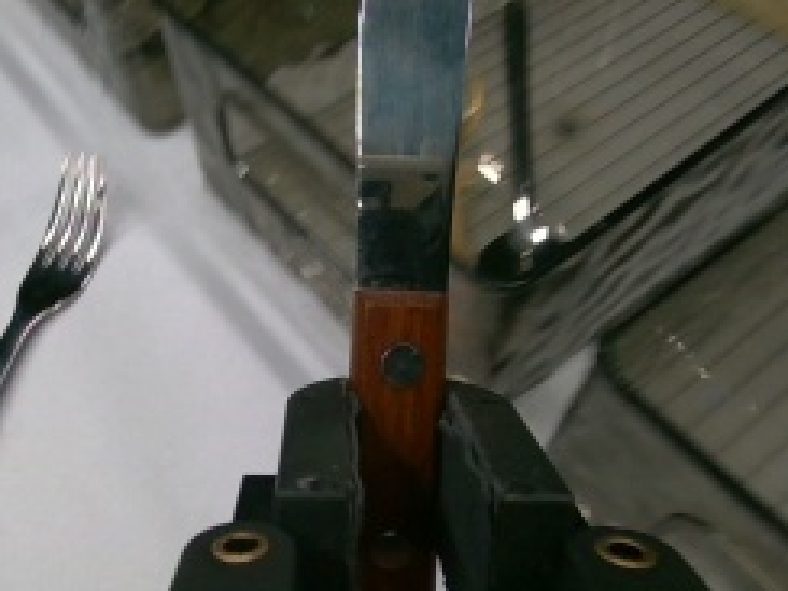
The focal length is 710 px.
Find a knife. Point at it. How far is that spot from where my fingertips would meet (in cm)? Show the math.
Where the fingertips would meet: pixel (377, 425), depth ≈ 11.2 cm
Knife: pixel (405, 72), depth ≈ 8.3 cm
Ahead = object depth − fingertip depth = 8.3 − 11.2 = -2.9 cm
Right of the fingertips ≈ 0.1 cm
Down from the fingertips ≈ -4.3 cm
Total distance = √(ahead² + right² + down²) = √((-2.9)² + 0.1² + (-4.3)²) = 5.2 cm
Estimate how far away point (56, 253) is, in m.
0.263
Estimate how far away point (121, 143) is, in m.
0.295
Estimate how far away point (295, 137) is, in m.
0.187
